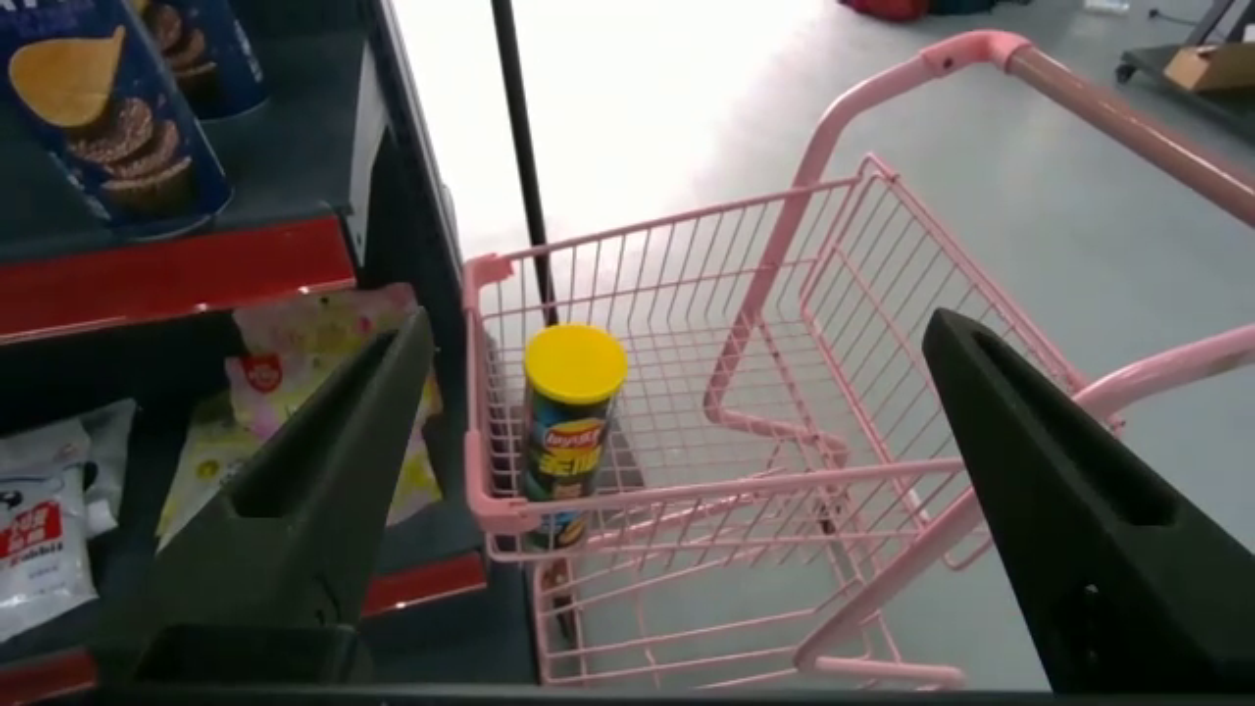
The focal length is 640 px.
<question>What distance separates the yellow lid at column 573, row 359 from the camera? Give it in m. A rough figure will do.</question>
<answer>about 0.42 meters</answer>
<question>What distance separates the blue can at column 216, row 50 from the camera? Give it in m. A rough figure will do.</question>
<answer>about 0.41 meters</answer>
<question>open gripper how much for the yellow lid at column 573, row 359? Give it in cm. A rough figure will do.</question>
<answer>about 7 centimeters</answer>
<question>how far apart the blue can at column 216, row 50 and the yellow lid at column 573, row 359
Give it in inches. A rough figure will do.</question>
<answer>about 12 inches</answer>
